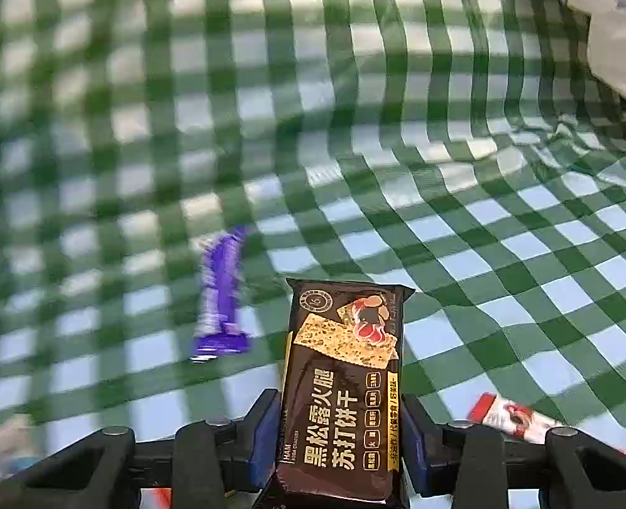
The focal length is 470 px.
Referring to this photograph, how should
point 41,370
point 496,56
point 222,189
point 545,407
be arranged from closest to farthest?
point 545,407
point 41,370
point 222,189
point 496,56

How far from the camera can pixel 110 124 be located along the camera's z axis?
40.0 centimetres

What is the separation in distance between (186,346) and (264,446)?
212mm

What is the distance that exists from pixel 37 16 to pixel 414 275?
41.7cm

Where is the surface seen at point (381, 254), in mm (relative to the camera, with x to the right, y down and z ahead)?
(53, 0, 361)

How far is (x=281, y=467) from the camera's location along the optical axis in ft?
0.387

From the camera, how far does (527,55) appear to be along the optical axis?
1.688 ft

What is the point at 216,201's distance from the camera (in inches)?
16.95

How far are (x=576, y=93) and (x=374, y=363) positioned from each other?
587 mm

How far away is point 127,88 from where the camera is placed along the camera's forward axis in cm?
39.6

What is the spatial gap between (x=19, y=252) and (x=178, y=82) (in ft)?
0.724

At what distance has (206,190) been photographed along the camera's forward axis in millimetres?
433

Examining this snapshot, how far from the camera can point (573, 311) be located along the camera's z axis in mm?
288

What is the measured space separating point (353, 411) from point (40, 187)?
391mm

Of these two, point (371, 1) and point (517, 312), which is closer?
point (517, 312)

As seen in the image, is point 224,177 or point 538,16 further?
point 538,16

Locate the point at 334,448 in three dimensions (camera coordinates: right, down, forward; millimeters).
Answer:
(6, 54, 123)

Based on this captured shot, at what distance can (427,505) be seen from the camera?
177 millimetres

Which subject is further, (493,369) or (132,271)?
(132,271)

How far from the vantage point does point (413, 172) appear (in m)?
0.452

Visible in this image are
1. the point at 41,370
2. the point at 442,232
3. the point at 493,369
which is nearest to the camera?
the point at 493,369

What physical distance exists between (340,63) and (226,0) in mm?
131

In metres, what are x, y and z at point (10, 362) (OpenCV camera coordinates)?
(-0.234, 0.077, 0.301)
